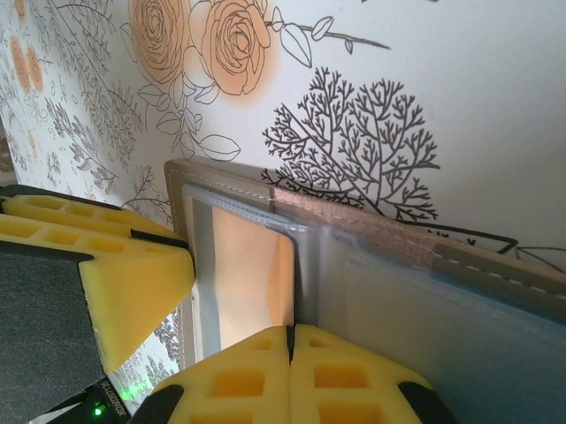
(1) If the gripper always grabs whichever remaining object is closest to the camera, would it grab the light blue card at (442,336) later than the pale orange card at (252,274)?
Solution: no
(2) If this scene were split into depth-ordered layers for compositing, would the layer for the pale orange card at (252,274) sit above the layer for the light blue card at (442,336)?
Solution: no
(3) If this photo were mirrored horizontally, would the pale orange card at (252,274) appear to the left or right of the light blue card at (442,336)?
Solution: right
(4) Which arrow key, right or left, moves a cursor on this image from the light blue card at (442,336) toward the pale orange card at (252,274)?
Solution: left
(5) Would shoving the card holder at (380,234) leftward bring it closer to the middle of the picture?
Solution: yes
